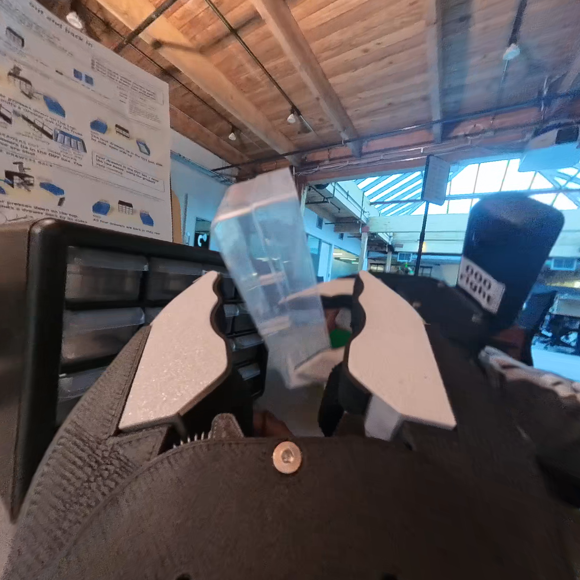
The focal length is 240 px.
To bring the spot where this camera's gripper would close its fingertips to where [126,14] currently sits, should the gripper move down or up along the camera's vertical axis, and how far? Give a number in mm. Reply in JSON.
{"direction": "up", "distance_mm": 2576}

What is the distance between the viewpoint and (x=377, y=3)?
2.21 m

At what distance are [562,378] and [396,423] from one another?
13.45 inches

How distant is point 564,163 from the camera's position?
2.77 m

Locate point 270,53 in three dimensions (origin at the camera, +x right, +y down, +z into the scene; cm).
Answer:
(-22.8, -276.2, 284.7)

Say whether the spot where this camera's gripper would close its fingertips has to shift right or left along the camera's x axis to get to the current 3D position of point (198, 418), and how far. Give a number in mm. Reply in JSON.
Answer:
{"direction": "left", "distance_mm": 24}

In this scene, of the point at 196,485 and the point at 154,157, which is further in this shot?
the point at 154,157

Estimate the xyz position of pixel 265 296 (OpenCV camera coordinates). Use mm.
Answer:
(-12, 3, 123)

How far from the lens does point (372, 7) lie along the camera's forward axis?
2.25 metres

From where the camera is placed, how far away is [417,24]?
7.676 feet

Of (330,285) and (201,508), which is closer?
(201,508)

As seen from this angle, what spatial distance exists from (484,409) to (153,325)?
0.10m

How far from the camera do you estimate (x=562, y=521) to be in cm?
22.2

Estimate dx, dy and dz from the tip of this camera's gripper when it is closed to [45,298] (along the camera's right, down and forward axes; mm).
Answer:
(-157, 15, 13)

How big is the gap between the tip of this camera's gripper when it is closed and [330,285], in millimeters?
74

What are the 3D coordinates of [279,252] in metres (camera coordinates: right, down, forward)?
(-0.005, -0.017, 0.109)

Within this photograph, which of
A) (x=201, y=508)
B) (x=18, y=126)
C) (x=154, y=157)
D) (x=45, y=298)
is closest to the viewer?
(x=201, y=508)

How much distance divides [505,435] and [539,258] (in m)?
0.14

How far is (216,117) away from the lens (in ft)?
13.57

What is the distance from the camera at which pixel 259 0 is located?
2.05m

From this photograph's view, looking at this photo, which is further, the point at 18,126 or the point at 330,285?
the point at 18,126

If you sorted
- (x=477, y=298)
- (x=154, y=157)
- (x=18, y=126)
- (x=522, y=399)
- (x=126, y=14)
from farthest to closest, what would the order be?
(x=126, y=14) → (x=154, y=157) → (x=18, y=126) → (x=522, y=399) → (x=477, y=298)

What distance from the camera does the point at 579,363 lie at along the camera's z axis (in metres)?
3.33

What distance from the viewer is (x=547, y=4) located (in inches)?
81.10

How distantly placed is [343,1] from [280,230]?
3396mm

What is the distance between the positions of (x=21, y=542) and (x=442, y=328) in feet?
0.67

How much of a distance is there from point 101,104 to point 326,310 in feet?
1.85
